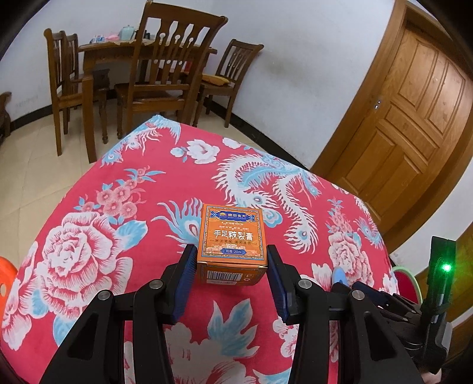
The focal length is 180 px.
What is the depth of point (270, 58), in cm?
121.8
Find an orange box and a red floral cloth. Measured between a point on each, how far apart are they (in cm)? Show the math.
Orange box: at (232, 242), depth: about 11.5 cm
Red floral cloth: at (127, 220), depth: about 17.0 cm
Gap in the image plane: about 11.1 cm
Depth gap = 17.0 - 11.5 = 5.5 cm
Distance = sqrt(gap in the image plane^2 + depth gap^2) = sqrt(11.1^2 + 5.5^2) = 12.4 cm
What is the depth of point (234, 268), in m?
0.107
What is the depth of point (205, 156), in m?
0.293
